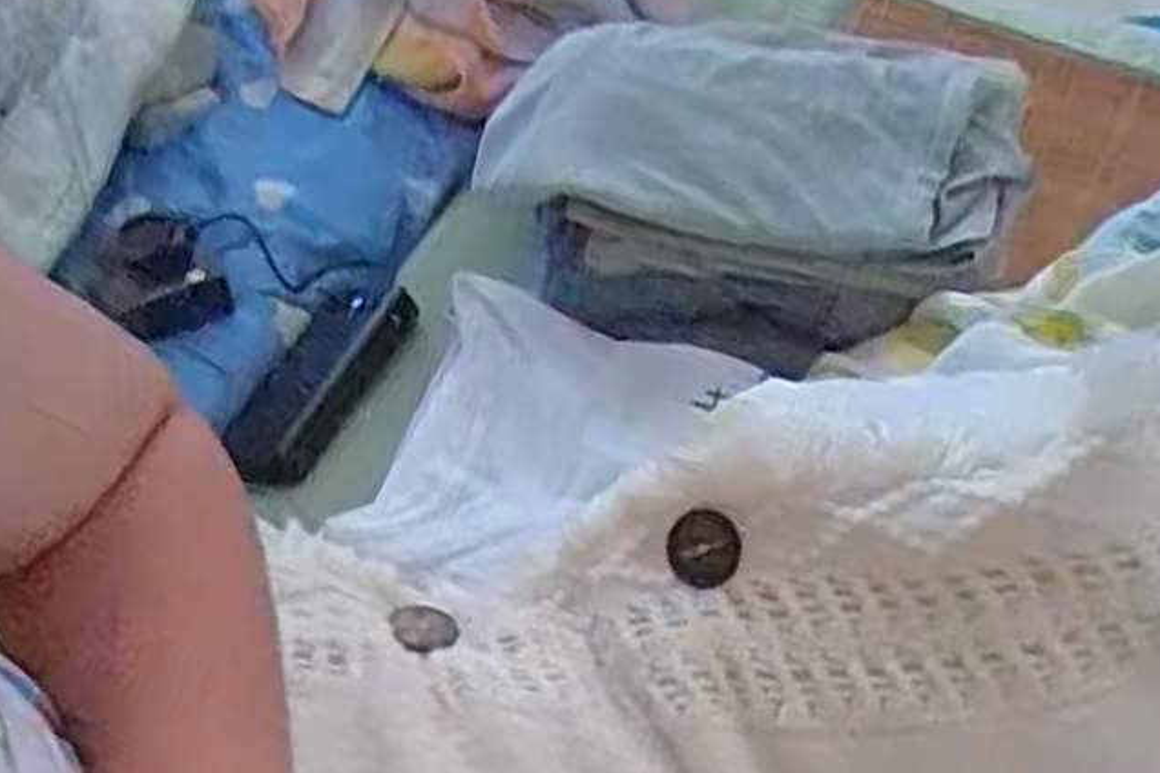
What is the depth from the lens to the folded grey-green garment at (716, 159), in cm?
73.9
